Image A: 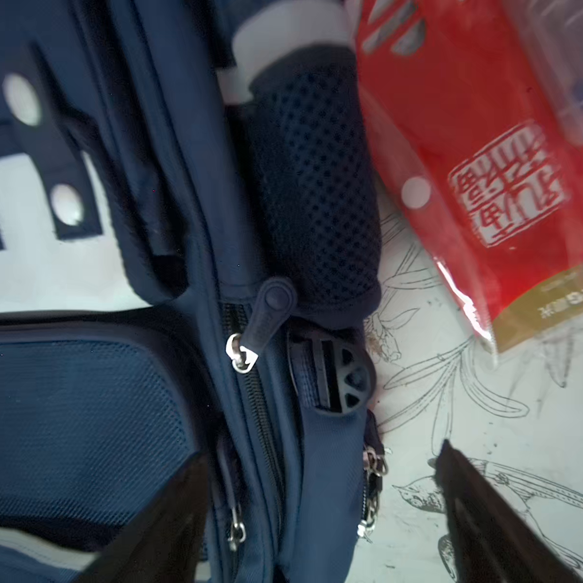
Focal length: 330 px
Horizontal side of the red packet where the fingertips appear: left
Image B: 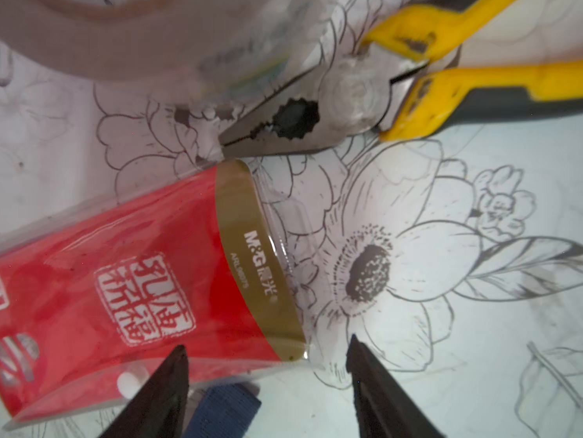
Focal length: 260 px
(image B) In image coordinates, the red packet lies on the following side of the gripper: left.
